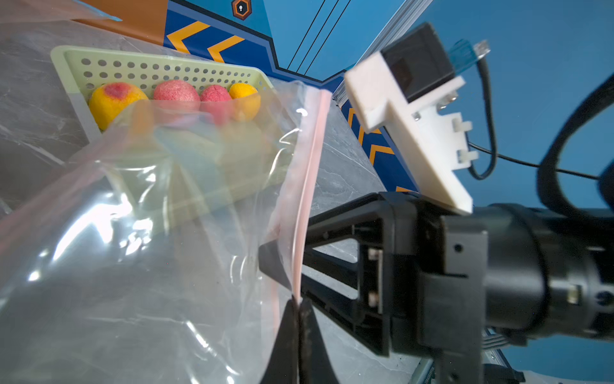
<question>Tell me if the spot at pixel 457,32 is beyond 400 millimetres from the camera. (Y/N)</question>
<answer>Y</answer>
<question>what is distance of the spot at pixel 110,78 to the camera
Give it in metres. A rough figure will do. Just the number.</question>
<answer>0.28</answer>
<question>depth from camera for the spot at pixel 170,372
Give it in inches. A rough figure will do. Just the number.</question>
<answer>9</answer>
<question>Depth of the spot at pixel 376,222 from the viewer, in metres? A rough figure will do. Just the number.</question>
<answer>0.11</answer>
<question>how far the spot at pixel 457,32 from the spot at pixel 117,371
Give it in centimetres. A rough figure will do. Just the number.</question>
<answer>89</answer>
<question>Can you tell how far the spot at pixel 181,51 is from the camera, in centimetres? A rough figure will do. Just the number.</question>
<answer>48</answer>
